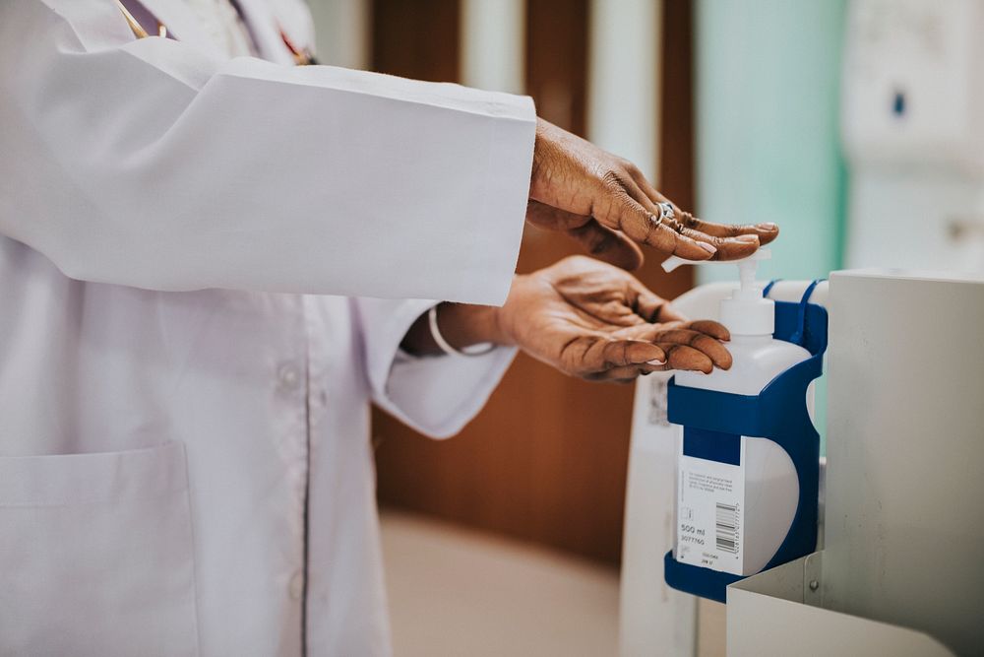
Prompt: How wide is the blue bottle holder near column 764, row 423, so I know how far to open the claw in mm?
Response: 108 millimeters

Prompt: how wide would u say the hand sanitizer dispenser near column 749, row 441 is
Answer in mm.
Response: 106 millimeters

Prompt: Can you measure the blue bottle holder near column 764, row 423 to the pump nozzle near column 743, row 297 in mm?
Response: 99 millimeters

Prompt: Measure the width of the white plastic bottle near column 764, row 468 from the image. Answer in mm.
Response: 77 millimeters

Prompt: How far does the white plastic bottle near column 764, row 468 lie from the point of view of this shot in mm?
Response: 879 millimeters

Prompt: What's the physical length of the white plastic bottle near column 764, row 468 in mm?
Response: 225 millimeters

